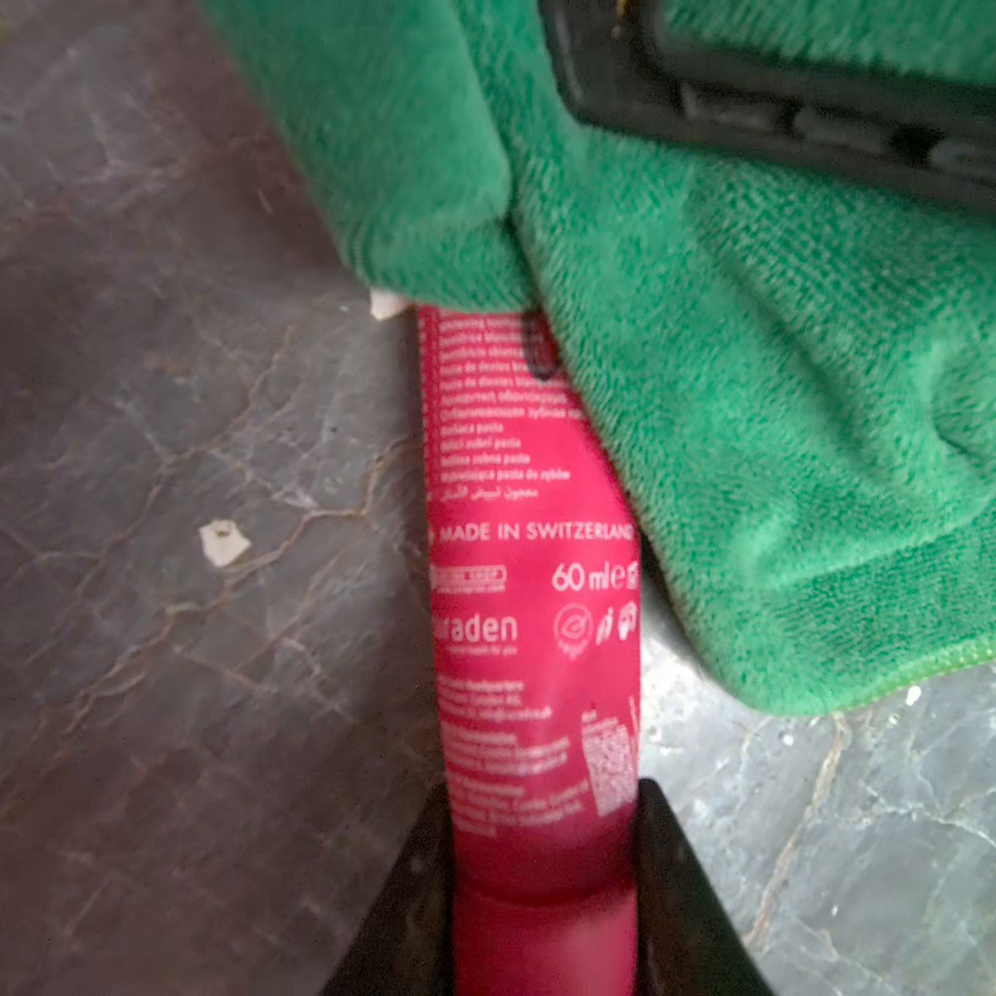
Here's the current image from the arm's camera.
**For the green cloth at (945, 430) to come early in a sideways sweep across the picture, which side should the sweep start on, left or right?**
Right.

**Which side of the image has the green cloth at (945, 430) in it, left or right?**
Right.

